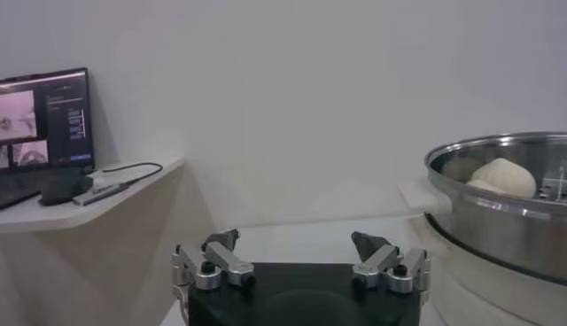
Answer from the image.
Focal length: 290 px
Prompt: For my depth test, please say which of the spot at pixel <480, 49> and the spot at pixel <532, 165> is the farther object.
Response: The spot at pixel <480, 49>.

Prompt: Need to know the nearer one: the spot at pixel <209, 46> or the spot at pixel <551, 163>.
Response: The spot at pixel <551, 163>.

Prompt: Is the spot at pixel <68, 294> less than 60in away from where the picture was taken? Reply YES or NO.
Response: YES.

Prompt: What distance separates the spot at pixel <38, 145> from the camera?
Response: 28.6in.

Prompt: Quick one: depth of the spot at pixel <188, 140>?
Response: 28.7in.

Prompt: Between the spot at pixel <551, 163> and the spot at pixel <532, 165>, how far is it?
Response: 0.9in.

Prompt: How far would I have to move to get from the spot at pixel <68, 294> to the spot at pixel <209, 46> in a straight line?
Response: 33.9in.

